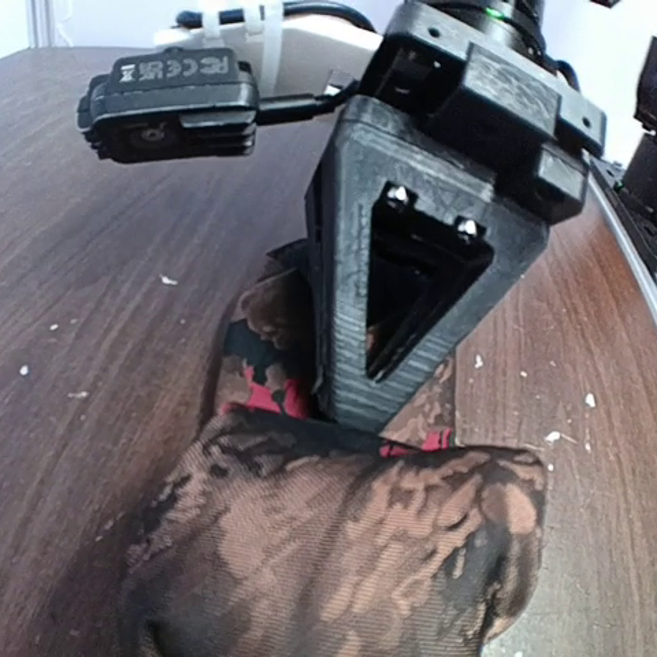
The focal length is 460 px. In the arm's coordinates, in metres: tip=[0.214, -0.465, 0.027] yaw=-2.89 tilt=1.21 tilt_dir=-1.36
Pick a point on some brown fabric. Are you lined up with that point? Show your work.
Brown fabric: at (316, 560)
Where the gripper would land if lowered straight down: (303, 581)
Offset right in the image: about -0.003 m
Offset up in the image: about -0.007 m, after correcting for the viewing angle (in raw pixels, the point is above the landing spot)
Image right, in the arm's axes = (cos(yaw), sin(yaw)) = (cos(-2.89), sin(-2.89)) = (-0.969, -0.249)
Image up, in the arm's axes = (-sin(yaw), cos(yaw)) = (0.249, -0.969)
Move = offset right * image right + offset up * image up = -0.003 * (-0.969, -0.249) + (-0.007) * (0.249, -0.969) = (0.001, 0.008) m
Goal = tip + move = (0.214, -0.465) + (0.001, 0.008) = (0.215, -0.457) m
Length of the move = sqrt(0.001^2 + 0.008^2) = 0.008 m
Lined up (within 0.02 m)? 0.008 < 0.02, so yes
